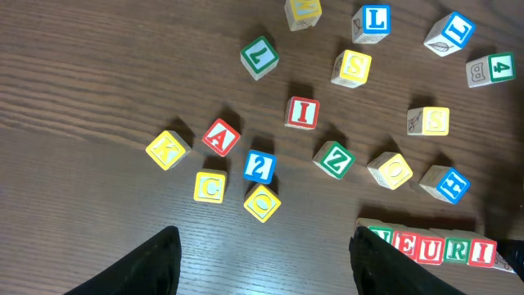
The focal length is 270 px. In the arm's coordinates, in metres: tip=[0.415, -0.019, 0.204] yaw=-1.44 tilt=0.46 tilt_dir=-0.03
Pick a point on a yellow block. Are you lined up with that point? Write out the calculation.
Yellow block: at (263, 203)
Where the gripper would land: (248, 179)
Error right in the picture ~ 0.015 m
Error up in the picture ~ -0.025 m
Picture right, in the arm's axes = (cos(yaw), sin(yaw)) = (cos(-1.44), sin(-1.44)) = (0.130, -0.991)
Picture up, in the arm's axes = (-sin(yaw), cos(yaw)) = (0.991, 0.130)
Move = error right * picture right + error up * picture up = 0.015 * (0.130, -0.991) + (-0.025) * (0.991, 0.130) = (-0.023, -0.018) m
New position = tip + move = (0.415, -0.019) + (-0.023, -0.018) = (0.392, -0.037) m
Distance to move = sqrt((-0.023)**2 + (-0.018)**2) = 0.029 m
Lined up (within 0.02 m)? 0.029 >= 0.02, so no
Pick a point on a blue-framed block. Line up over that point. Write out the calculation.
Blue-framed block: at (257, 177)
Where the gripper would land: (248, 179)
Error right in the picture ~ 0.008 m
Error up in the picture ~ 0.003 m
Picture right, in the arm's axes = (cos(yaw), sin(yaw)) = (cos(-1.44), sin(-1.44)) = (0.130, -0.991)
Picture up, in the arm's axes = (-sin(yaw), cos(yaw)) = (0.991, 0.130)
Move = error right * picture right + error up * picture up = 0.008 * (0.130, -0.991) + 0.003 * (0.991, 0.130) = (0.004, -0.008) m
New position = tip + move = (0.415, -0.019) + (0.004, -0.008) = (0.419, -0.027) m
Distance to move = sqrt(0.004**2 + (-0.008)**2) = 0.009 m
Lined up to begin with (within 0.02 m)? 0.009 < 0.02, so yes
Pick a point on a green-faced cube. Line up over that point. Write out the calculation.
Green-faced cube: at (259, 56)
Where the gripper would land: (248, 179)
Error right in the picture ~ 0.009 m
Error up in the picture ~ 0.127 m
Picture right, in the arm's axes = (cos(yaw), sin(yaw)) = (cos(-1.44), sin(-1.44)) = (0.130, -0.991)
Picture up, in the arm's axes = (-sin(yaw), cos(yaw)) = (0.991, 0.130)
Move = error right * picture right + error up * picture up = 0.009 * (0.130, -0.991) + 0.127 * (0.991, 0.130) = (0.127, 0.008) m
New position = tip + move = (0.415, -0.019) + (0.127, 0.008) = (0.542, -0.011) m
Distance to move = sqrt(0.127**2 + 0.008**2) = 0.127 m
Lined up to begin with (within 0.02 m)? 0.127 >= 0.02, so no
